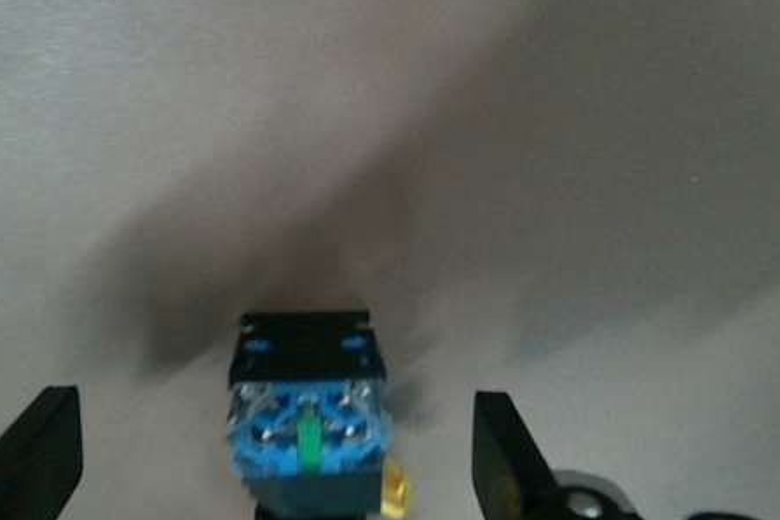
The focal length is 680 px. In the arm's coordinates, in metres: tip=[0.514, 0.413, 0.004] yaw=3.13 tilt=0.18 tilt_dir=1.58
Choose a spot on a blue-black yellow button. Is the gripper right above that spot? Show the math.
Blue-black yellow button: pixel (307, 412)
Spot straight below the gripper: (284, 407)
Offset right in the image ~ 0.007 m
Offset up in the image ~ 0.010 m
Image right, in the arm's axes = (cos(yaw), sin(yaw)) = (cos(3.13), sin(3.13)) = (-1.000, 0.012)
Image up, in the arm's axes = (-sin(yaw), cos(yaw)) = (-0.012, -1.000)
Move = offset right * image right + offset up * image up = 0.007 * (-1.000, 0.012) + 0.010 * (-0.012, -1.000) = (-0.007, -0.010) m
New position = tip + move = (0.514, 0.413) + (-0.007, -0.010) = (0.507, 0.403) m
Length of the move = sqrt((-0.007)**2 + (-0.010)**2) = 0.012 m
Lined up (within 0.02 m)? 0.012 < 0.02, so yes
